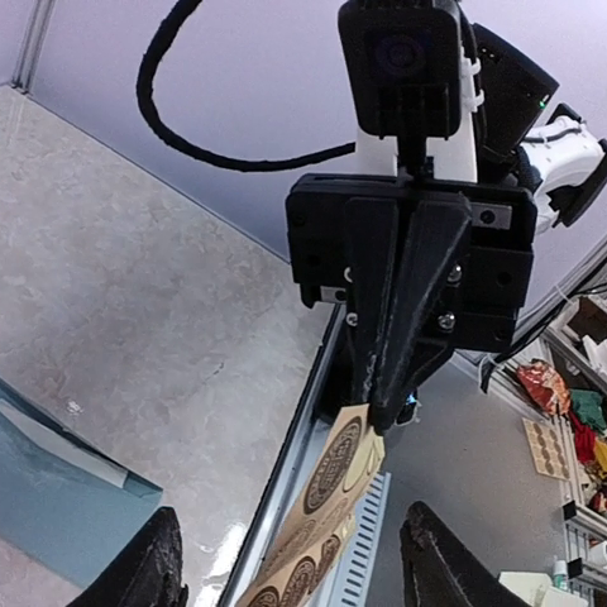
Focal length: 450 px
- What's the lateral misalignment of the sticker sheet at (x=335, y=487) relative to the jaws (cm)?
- Roughly 1.1 cm to the right.
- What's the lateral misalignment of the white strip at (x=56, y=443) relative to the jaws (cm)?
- Roughly 19.1 cm to the left.
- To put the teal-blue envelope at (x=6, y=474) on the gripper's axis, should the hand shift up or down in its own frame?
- The gripper should go down.
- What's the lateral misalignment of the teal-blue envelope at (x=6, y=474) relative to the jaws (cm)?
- Roughly 22.0 cm to the left.
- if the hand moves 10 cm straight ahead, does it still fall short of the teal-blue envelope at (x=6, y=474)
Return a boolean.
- true
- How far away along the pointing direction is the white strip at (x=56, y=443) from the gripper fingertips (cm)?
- Looks like 18.0 cm.
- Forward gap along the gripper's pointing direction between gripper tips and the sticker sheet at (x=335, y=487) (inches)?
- 0.4 in in the pointing direction.
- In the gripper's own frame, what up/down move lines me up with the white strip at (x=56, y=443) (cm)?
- Move the gripper 16.0 cm down.
